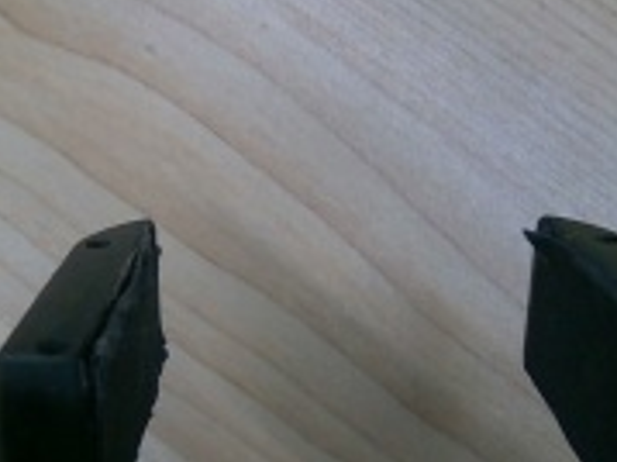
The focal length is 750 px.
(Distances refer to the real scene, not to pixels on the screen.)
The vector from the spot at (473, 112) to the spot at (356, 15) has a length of 0.03 meters.
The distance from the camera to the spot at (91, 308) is 0.07 meters.
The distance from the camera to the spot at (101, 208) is 0.13 meters.
